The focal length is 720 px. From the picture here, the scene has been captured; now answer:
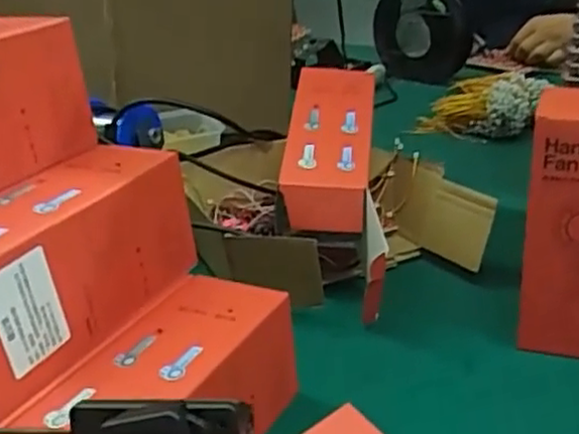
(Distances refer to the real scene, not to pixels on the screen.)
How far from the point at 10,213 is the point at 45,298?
5.5cm

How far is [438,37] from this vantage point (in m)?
1.196

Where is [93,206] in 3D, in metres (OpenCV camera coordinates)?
(-0.111, -0.005, 0.421)

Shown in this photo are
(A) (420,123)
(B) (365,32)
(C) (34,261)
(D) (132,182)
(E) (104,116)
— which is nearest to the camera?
(C) (34,261)

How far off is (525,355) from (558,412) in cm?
5.1

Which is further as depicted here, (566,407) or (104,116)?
(104,116)

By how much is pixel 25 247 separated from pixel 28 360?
63 mm

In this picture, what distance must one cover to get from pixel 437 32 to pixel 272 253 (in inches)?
29.14

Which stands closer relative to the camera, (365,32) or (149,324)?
(149,324)

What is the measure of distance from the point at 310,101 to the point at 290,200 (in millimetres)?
129

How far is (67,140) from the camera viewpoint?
0.480 metres

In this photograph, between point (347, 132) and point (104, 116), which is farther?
point (104, 116)

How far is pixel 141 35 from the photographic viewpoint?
1.570 metres

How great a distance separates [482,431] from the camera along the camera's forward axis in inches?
18.77

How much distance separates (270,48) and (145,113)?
0.778 m

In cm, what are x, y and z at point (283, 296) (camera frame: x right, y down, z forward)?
(-0.4, 5.3, 47.4)

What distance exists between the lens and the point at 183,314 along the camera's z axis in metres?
0.464

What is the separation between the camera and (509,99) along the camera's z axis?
3.032 ft

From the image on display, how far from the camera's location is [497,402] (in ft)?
1.620

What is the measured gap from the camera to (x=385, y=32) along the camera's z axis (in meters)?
1.284

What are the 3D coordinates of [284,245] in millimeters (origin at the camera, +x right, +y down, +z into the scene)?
(-3, 22, 567)

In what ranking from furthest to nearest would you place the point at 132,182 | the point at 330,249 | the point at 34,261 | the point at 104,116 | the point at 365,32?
the point at 365,32 > the point at 104,116 > the point at 330,249 > the point at 132,182 > the point at 34,261

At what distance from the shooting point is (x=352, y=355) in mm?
540
